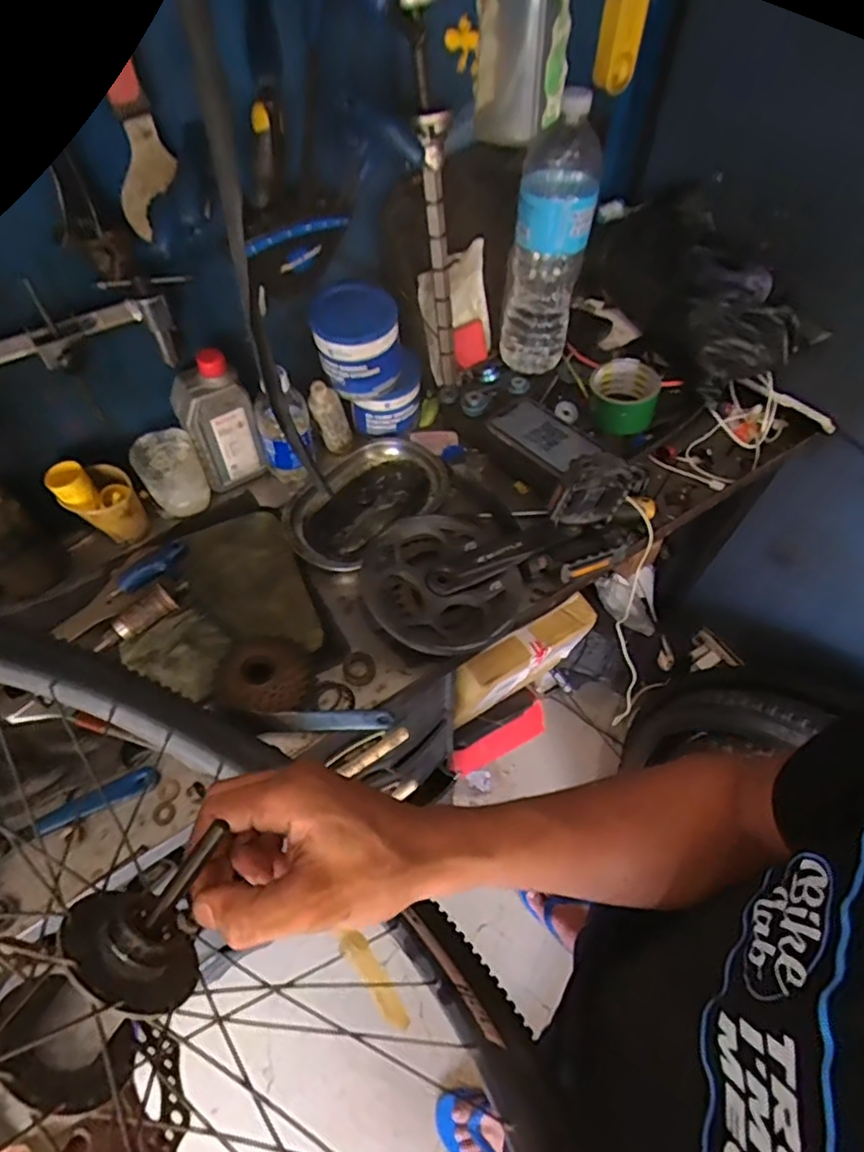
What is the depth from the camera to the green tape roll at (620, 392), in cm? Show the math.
Opposite edges: (625, 357), (625, 437)
Physical span across the line of sight ≈ 10.4 cm
Apparent span = 437 − 357 = 80 px
Focal length ≈ 610 px
Depth = focal length × physical span ÷ apparent span = 610 × 10.4 ÷ 80 = 79.3 cm
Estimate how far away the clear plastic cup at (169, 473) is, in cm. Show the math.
Opposite edges: (151, 432), (189, 517)
Physical span across the line of sight ≈ 11.4 cm
Apparent span = √((189 − 151)² + (517 − 432)²) = 93 px
Depth = focal length × physical span ÷ apparent span = 610 × 11.4 ÷ 93 = 74.8 cm
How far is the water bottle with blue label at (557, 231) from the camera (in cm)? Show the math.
Opposite edges: (575, 87), (531, 375)
Physical span across the line of sight ≈ 36.3 cm
Apparent span = √((575 − 531)² + (375 − 87)²) = 291 px
Depth = focal length × physical span ÷ apparent span = 610 × 36.3 ÷ 291 = 76.1 cm
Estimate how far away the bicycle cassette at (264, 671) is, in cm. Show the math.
Opposite edges: (216, 675), (313, 675)
Physical span across the line of sight ≈ 10.3 cm
Apparent span = 313 − 216 = 97 px
Depth = focal length × physical span ÷ apparent span = 610 × 10.3 ÷ 97 = 64.8 cm
